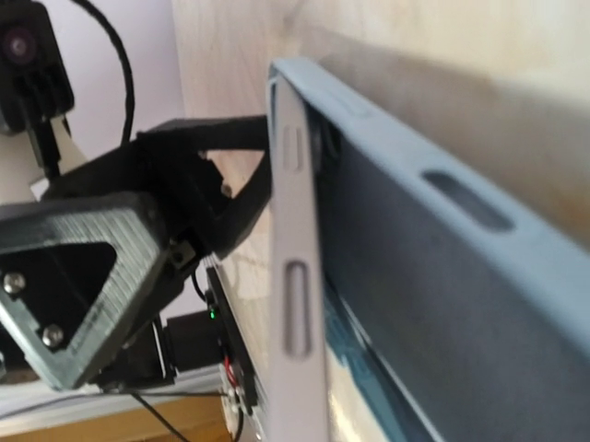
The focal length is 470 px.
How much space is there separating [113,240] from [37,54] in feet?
0.346

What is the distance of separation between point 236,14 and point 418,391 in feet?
0.640

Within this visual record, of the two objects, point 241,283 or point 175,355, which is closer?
point 241,283

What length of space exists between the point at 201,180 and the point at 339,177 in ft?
0.310

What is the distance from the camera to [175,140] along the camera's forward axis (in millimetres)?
192

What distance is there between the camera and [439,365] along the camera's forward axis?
9.6 cm

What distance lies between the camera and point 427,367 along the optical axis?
0.331 feet

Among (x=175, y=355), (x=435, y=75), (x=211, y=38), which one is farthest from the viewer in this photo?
(x=175, y=355)

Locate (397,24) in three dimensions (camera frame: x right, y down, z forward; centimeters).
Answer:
(2.3, -4.1, 9.3)

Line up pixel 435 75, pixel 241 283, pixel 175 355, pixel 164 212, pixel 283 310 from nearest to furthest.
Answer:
pixel 283 310 < pixel 435 75 < pixel 164 212 < pixel 241 283 < pixel 175 355

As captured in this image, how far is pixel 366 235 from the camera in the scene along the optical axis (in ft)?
0.386

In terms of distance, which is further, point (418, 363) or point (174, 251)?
point (174, 251)

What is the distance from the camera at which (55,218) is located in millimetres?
121

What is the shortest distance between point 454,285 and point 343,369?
0.095 metres

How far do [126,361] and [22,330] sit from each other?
0.316 metres

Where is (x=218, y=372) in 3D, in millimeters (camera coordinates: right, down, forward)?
(-126, 264, 794)

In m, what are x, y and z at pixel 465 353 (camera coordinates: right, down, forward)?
(0.034, 0.026, 0.086)

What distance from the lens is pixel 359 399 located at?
159mm

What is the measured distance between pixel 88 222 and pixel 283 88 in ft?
0.202

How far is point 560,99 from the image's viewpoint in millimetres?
58

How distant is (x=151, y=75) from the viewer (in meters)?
0.584

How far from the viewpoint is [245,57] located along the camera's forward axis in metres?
0.223

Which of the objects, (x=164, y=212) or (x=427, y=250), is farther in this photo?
(x=164, y=212)
